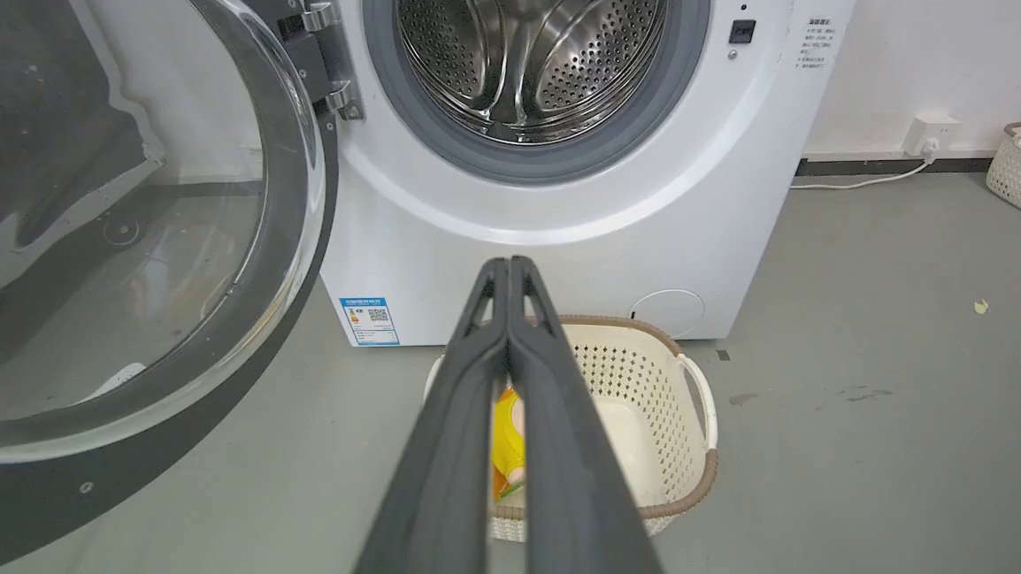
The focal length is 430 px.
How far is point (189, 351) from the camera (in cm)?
31.4
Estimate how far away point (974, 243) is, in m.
0.873
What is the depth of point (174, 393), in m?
0.263
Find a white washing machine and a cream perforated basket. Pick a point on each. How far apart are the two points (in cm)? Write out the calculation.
White washing machine: at (671, 28), depth ≈ 43.0 cm
Cream perforated basket: at (635, 364), depth ≈ 58.7 cm
Gap in the image plane ≈ 38.3 cm
Depth gap = 58.7 - 43.0 = 15.7 cm
Straight-line distance = sqrt(gap in the image plane^2 + depth gap^2) = sqrt(38.3^2 + 15.7^2) = 41.4 cm
